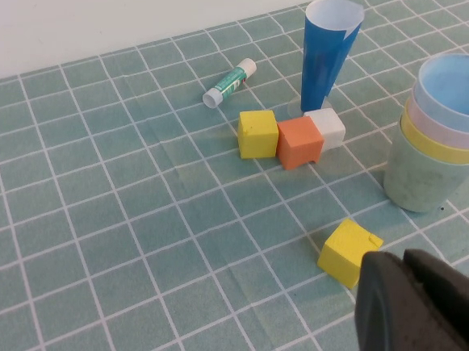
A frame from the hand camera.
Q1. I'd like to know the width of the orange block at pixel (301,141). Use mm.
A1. 45

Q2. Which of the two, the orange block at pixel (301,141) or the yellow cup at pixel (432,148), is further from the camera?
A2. orange block

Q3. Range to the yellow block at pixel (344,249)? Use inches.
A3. 16.0

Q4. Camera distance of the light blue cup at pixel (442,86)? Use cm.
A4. 42.0

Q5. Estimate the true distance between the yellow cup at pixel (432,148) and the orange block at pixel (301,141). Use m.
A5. 0.121

